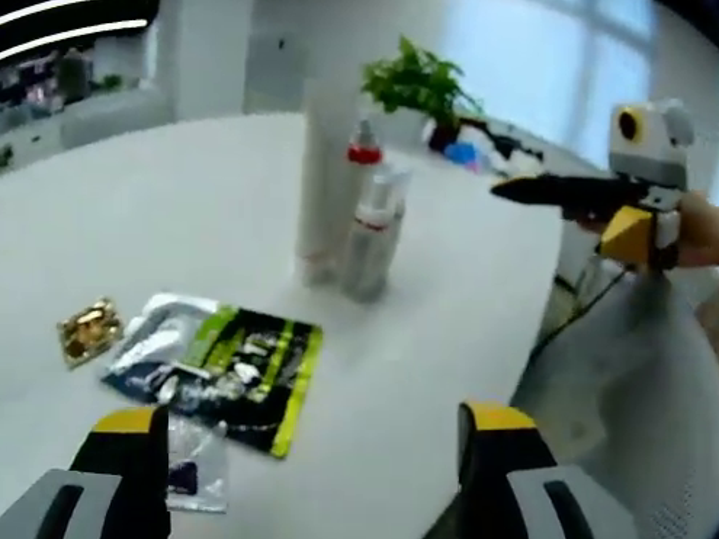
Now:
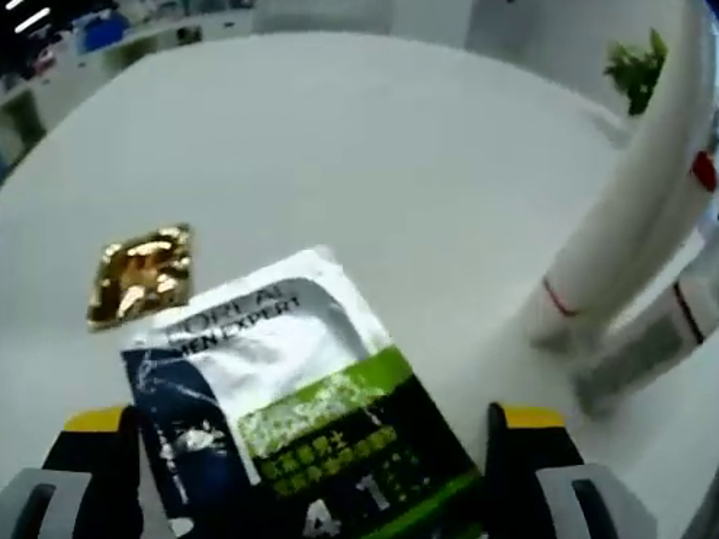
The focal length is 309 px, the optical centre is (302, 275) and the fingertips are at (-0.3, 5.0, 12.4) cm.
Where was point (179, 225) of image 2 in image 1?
[102, 299]
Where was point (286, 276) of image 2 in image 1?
[165, 303]
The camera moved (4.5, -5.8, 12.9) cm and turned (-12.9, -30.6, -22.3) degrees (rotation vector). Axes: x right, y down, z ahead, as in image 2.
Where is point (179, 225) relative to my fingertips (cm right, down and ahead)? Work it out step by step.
In image 1: (102, 299)
Lens distortion: too large to triangulate
Depth by eye ≈ 18.3 cm
Right of the camera ≈ -7.8 cm
Down from the camera ≈ -3.2 cm
From the fingertips = (right, down, depth) - fingertips = (-7.8, -3.2, 18.3) - (-0.3, 5.0, 12.4) = (-7.5, -8.2, 5.9) cm
If I closed now, would that point be between the fingertips? no
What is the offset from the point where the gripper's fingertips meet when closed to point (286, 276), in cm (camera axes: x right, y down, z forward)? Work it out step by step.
In image 1: (165, 303)
Lens distortion: too large to triangulate
Depth by eye ≈ 15.7 cm
Right of the camera = (x - centre x) · depth / focal length = (286 - 302) · 15.7 / 309 = -0.8 cm
Down from the camera = (y - centre y) · depth / focal length = (276 - 275) · 15.7 / 309 = 0.1 cm
From the fingertips = (right, down, depth) - fingertips = (-0.8, 0.1, 15.7) - (-0.3, 5.0, 12.4) = (-0.5, -4.9, 3.3) cm
If I closed now, would that point be between the fingertips? no
